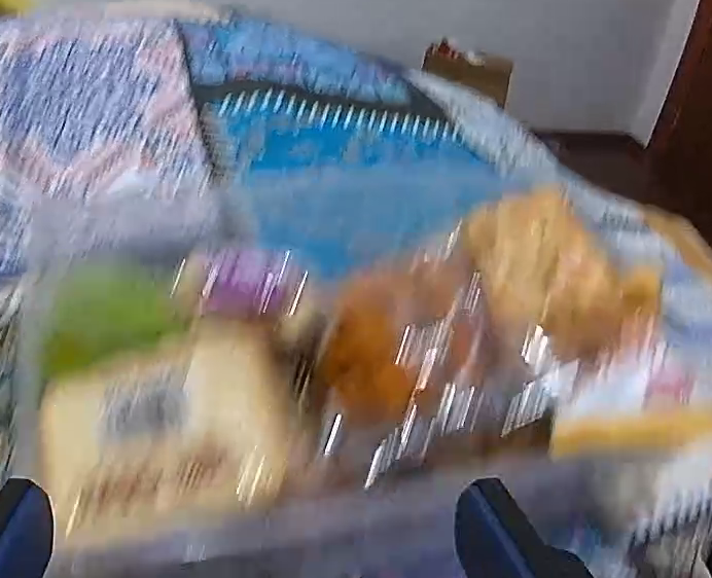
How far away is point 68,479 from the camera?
15.8cm

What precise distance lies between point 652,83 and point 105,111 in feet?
6.98

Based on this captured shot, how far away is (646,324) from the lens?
22.5 centimetres

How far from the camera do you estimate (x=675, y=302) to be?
39.5cm

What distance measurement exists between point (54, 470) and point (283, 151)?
294mm

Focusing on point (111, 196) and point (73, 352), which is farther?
point (111, 196)

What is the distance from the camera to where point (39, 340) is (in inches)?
7.38

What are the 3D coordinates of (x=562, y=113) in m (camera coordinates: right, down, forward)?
(0.686, -0.570, 1.944)

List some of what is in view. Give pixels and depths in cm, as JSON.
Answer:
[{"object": "tan box", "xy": [164, 428], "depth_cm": 16.4}, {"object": "patterned quilt", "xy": [92, 119], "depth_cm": 39.6}]

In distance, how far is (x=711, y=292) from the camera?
0.43 m

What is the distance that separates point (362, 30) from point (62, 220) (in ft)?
4.21

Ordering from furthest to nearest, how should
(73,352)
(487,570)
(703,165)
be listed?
(703,165) > (73,352) > (487,570)

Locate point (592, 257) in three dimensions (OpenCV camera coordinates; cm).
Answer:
(8.6, -1.2, 21.9)

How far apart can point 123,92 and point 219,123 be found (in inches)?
3.03

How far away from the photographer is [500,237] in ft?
0.79

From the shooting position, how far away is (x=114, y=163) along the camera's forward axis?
1.239 feet

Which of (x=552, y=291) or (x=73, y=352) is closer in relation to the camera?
(x=73, y=352)

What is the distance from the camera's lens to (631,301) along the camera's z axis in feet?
0.77
